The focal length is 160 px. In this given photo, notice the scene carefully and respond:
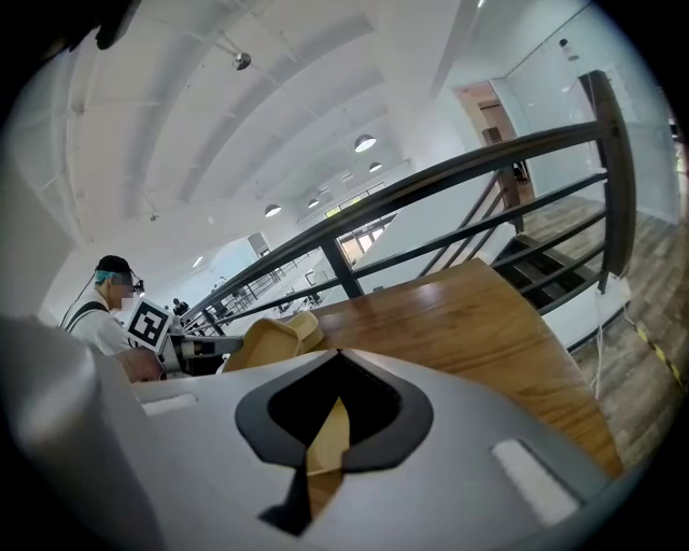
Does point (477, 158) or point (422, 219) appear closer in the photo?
point (477, 158)

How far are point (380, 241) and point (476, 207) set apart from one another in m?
1.190

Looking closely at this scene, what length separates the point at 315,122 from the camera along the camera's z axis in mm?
2854

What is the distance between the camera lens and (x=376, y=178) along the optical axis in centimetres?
527.2

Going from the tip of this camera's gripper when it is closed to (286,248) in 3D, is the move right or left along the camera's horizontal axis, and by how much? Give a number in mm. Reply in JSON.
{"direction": "left", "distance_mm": 218}

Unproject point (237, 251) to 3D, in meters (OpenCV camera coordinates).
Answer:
(-3.786, -0.783, 5.210)

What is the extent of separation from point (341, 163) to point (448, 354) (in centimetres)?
568.5

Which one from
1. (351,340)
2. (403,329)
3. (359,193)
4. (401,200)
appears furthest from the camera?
(359,193)

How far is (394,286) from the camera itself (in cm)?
50.3

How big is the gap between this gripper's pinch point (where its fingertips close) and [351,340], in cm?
29.3

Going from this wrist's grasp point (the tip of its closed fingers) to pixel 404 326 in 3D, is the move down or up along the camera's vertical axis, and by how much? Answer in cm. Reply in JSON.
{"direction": "down", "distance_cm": 6.3}

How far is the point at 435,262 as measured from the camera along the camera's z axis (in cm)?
178.4

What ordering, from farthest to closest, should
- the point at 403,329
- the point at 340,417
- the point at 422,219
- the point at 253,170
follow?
the point at 253,170, the point at 422,219, the point at 403,329, the point at 340,417

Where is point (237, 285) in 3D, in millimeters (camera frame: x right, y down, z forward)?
(-593, 70, 819)

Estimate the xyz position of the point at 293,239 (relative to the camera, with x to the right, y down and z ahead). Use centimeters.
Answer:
(-19.3, -13.0, 60.5)

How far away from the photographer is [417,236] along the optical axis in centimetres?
176.6

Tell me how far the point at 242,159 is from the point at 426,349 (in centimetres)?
466.1

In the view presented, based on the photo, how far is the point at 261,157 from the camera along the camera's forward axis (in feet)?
10.672

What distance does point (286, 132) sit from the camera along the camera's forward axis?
286.8cm

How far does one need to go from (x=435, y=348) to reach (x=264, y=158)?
4.795 m

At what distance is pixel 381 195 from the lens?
0.455m

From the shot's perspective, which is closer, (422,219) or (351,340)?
(351,340)

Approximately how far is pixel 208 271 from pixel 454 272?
6.286 m

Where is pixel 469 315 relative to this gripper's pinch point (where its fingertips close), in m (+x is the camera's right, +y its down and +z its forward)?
(0.246, 0.028, 0.152)

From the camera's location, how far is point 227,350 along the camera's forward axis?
22.0 centimetres

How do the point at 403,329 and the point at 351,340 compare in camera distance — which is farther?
the point at 351,340

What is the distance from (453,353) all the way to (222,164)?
15.288 ft
